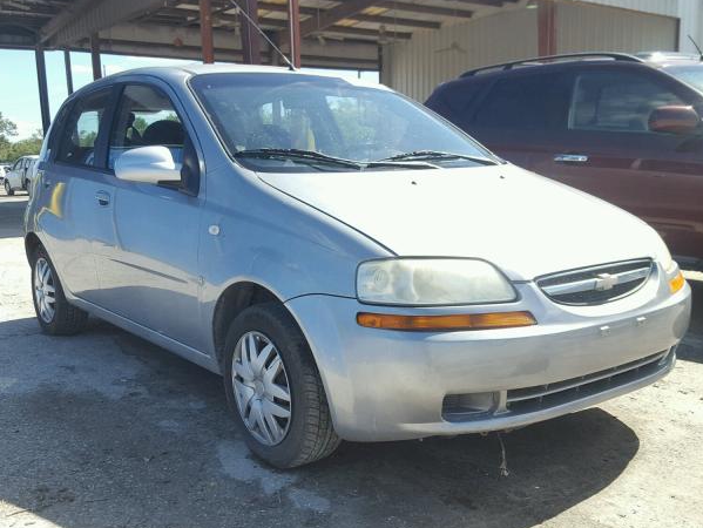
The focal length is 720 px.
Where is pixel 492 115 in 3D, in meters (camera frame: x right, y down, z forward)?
(1.17, -1.24, 6.02)

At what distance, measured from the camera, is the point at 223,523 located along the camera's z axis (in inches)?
98.8

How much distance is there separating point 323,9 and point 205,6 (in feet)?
17.9

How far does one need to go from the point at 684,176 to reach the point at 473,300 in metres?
3.04

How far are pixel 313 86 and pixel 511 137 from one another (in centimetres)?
240

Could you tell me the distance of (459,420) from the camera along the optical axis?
8.18ft

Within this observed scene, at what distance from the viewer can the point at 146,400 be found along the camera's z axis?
12.2ft

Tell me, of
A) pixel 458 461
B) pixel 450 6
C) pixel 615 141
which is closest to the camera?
pixel 458 461

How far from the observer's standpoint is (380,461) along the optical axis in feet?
9.79

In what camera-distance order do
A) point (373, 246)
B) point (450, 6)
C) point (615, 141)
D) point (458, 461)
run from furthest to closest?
point (450, 6)
point (615, 141)
point (458, 461)
point (373, 246)

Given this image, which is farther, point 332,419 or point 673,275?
point 673,275

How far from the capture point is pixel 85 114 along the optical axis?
4.61m

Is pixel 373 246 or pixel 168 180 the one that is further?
pixel 168 180

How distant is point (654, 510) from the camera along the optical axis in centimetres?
256

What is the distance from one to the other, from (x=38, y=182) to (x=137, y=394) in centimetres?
196

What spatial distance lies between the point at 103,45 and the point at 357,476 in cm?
2194

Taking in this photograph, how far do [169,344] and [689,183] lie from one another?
3.50 metres

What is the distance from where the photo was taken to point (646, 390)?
3748 millimetres

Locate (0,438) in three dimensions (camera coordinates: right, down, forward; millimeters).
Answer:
(-1599, 794, 3293)

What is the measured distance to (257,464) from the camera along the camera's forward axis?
2968 mm

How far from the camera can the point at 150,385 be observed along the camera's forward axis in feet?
13.0

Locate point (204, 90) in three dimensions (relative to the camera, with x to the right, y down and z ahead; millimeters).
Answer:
(-722, -851, 3565)

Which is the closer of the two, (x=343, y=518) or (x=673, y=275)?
(x=343, y=518)
